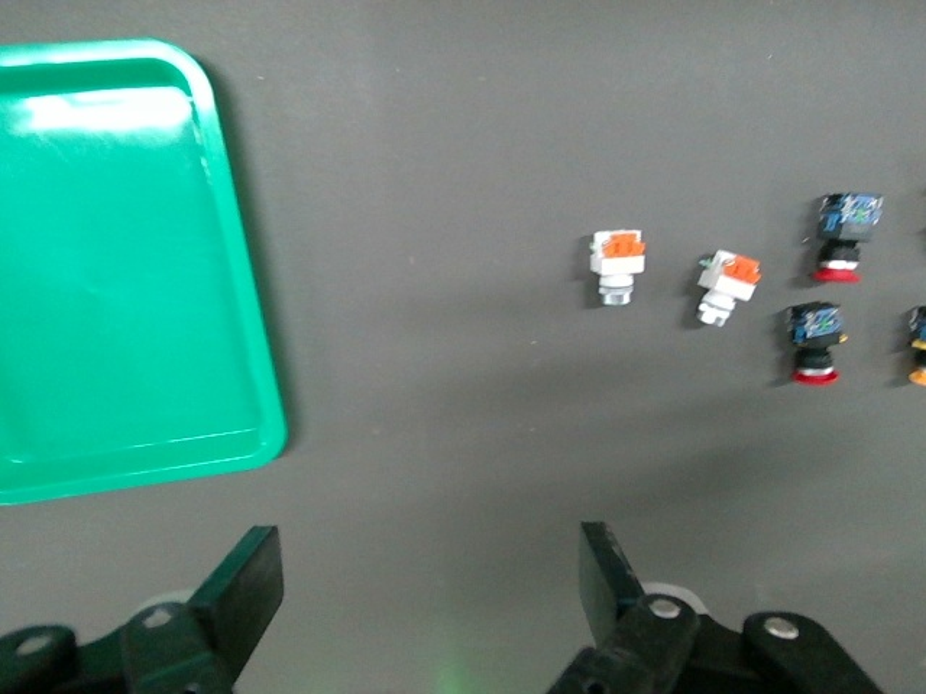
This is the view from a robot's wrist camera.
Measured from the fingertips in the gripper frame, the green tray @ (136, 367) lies 26.8 centimeters left, 2.3 centimeters up and 30.7 centimeters forward.
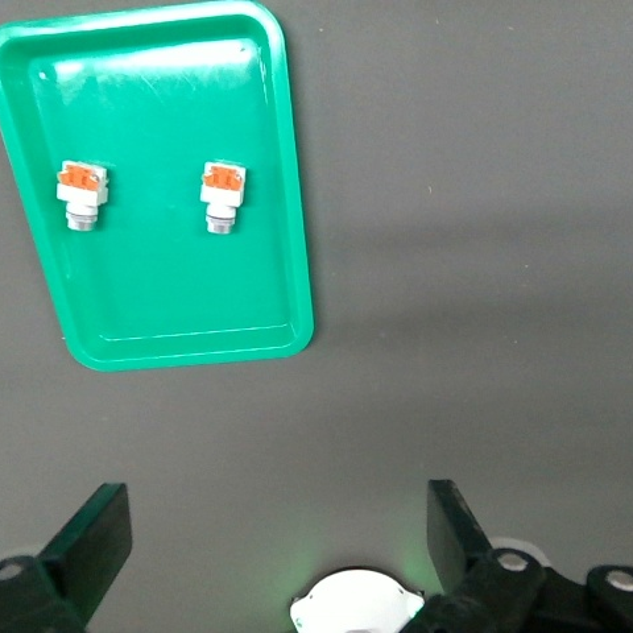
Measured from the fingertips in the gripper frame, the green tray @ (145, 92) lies 14.5 centimeters left, 24.7 centimeters up and 33.0 centimeters forward.
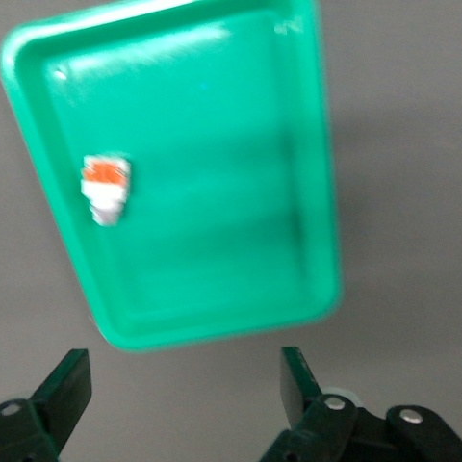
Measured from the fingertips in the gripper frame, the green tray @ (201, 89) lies 0.2 centimeters right, 18.0 centimeters up and 19.2 centimeters forward.
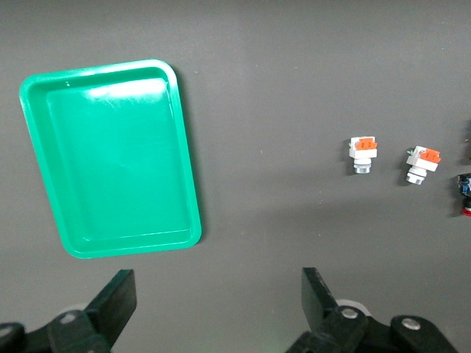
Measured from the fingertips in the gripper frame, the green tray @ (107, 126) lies 22.3 centimeters left, 12.6 centimeters up and 35.2 centimeters forward.
